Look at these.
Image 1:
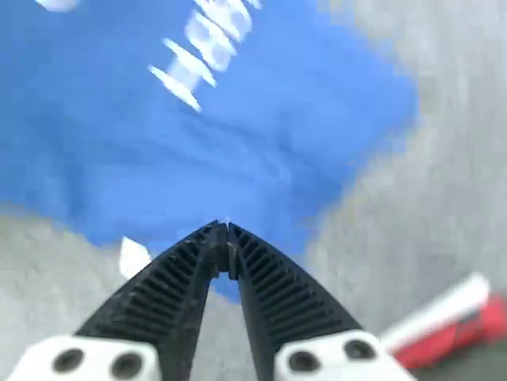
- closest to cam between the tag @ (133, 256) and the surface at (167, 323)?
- the surface at (167, 323)
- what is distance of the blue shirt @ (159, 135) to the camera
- 7.8 inches
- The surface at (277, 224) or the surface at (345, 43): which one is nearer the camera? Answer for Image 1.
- the surface at (345, 43)
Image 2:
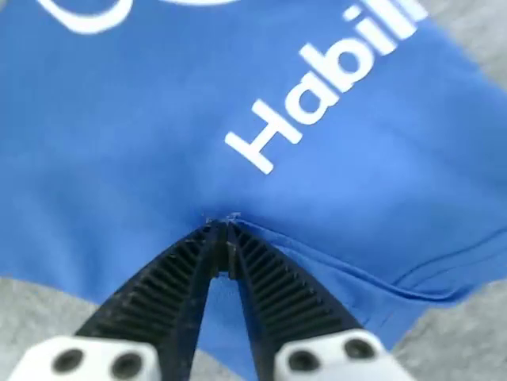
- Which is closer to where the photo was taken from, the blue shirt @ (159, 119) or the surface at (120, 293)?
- the surface at (120, 293)
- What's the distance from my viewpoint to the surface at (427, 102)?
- 5.2 inches
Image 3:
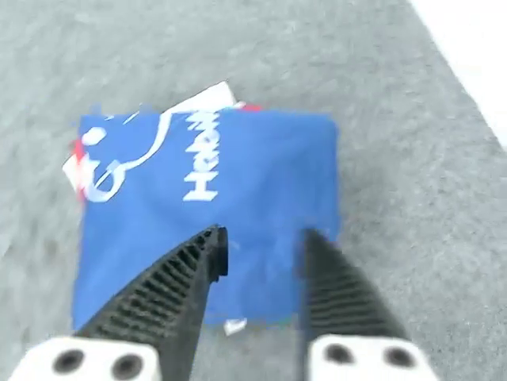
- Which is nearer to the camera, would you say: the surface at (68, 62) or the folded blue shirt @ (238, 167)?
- the folded blue shirt @ (238, 167)
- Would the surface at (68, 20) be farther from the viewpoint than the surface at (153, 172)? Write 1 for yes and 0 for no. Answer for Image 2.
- 0
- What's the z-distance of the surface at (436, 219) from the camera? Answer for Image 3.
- 13.5 inches
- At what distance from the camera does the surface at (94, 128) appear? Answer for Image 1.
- 7.7 inches
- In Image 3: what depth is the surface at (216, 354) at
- 12.1 inches
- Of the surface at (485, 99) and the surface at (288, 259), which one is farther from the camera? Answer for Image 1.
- the surface at (485, 99)
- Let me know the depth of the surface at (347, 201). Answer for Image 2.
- 5.8 inches
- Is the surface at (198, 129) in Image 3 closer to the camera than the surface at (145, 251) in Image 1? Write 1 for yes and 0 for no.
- 0
